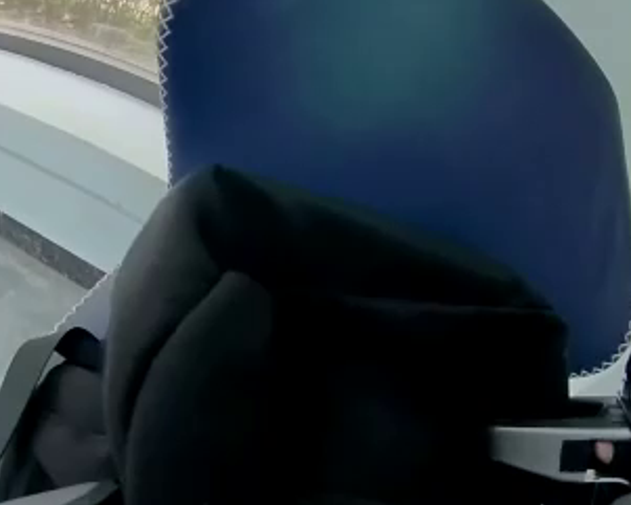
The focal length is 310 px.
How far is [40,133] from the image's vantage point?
44.1 cm

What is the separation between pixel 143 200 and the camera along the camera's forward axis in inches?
20.51

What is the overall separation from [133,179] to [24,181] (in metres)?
0.292

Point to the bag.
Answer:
(344, 403)

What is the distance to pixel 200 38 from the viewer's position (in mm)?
206

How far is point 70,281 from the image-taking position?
0.630 metres

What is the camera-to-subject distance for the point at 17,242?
583mm

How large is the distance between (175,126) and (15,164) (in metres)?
0.544

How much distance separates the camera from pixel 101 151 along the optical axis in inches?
18.46

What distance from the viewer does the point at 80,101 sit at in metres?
0.552

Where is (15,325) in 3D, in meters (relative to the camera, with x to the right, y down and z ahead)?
(-0.635, 0.134, 0.463)

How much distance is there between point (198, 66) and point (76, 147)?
41.3cm

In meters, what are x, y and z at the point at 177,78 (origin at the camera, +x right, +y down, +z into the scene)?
(-0.093, -0.138, 0.222)

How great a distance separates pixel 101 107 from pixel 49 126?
16.1 centimetres

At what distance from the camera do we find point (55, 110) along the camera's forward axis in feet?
1.565
